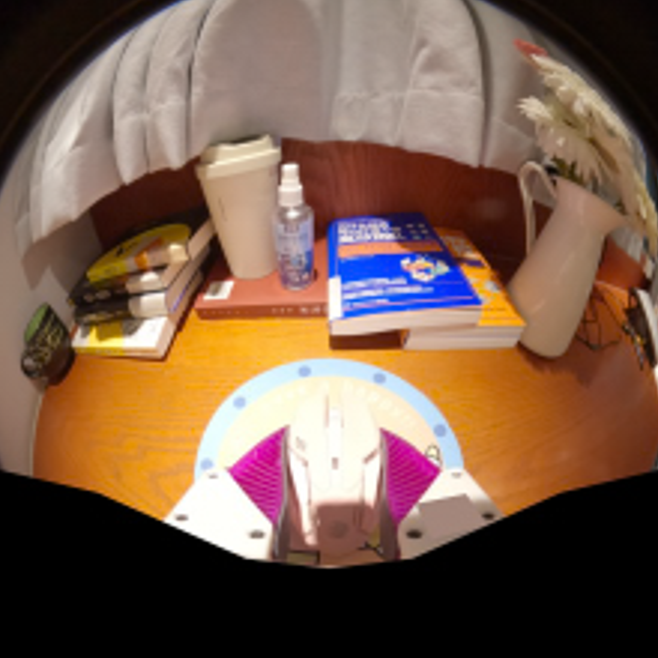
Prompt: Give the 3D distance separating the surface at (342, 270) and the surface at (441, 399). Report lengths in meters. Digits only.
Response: 0.164

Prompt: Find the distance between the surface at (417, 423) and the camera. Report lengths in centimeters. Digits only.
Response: 20.3

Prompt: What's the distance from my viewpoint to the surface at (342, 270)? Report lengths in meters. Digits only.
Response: 0.274

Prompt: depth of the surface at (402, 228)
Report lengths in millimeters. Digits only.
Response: 325

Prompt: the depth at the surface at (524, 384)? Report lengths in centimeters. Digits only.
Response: 22.2

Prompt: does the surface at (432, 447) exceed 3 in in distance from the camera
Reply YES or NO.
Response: YES

